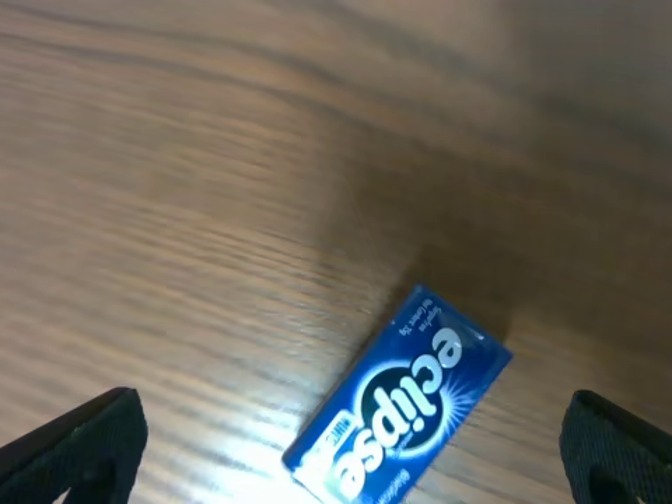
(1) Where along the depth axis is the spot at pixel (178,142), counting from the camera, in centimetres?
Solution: It's 19 cm away.
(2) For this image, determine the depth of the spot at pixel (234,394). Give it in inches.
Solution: Roughly 7 in from the viewpoint.
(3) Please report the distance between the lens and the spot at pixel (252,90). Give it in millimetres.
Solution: I'd say 191 mm.
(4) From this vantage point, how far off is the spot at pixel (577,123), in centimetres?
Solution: It's 17 cm away.
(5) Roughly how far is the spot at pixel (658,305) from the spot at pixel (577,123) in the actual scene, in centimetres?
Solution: They're about 7 cm apart.
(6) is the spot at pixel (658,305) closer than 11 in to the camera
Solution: Yep.
